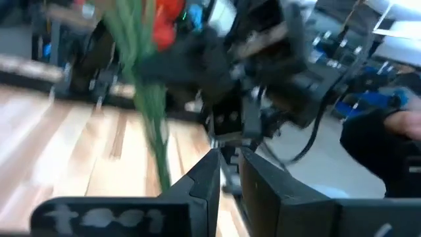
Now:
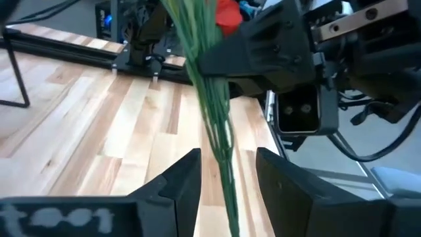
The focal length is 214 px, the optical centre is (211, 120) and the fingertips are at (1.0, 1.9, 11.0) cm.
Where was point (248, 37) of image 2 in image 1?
[180, 53]
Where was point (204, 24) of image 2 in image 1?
[140, 35]
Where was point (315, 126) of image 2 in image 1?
[240, 128]
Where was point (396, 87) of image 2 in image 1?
[299, 99]
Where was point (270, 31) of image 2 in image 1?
[198, 50]
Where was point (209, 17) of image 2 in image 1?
[146, 33]
